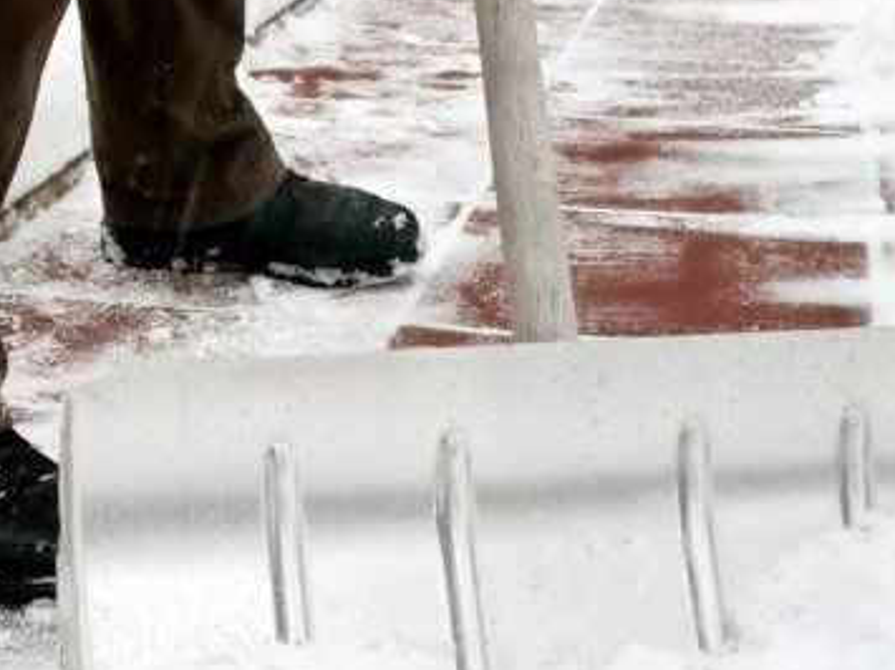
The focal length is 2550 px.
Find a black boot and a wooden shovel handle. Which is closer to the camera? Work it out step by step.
Black boot: pixel (291, 238), depth: about 202.1 cm
Wooden shovel handle: pixel (520, 122), depth: about 147.1 cm
Comparison: 147.1 < 202.1
Closer: wooden shovel handle
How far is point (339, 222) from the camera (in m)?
2.02
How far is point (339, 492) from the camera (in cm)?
133.7
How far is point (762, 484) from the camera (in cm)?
136.9
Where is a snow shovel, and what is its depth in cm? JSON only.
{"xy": [523, 467], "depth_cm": 135.5}
